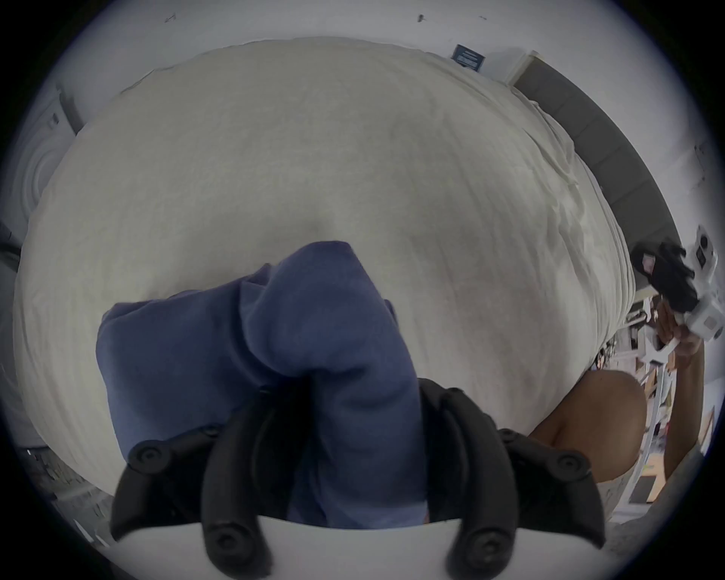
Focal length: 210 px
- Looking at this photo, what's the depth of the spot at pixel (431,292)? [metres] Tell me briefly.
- The distance from the camera to the spot at pixel (431,292) is 0.159 metres.
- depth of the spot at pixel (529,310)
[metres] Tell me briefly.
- The spot at pixel (529,310) has a depth from the camera of 0.182 metres.
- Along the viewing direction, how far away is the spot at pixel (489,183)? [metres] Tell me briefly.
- The spot at pixel (489,183) is at a depth of 0.220 metres.
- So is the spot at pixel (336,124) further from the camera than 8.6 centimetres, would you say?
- yep
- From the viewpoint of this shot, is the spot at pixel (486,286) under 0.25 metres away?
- yep
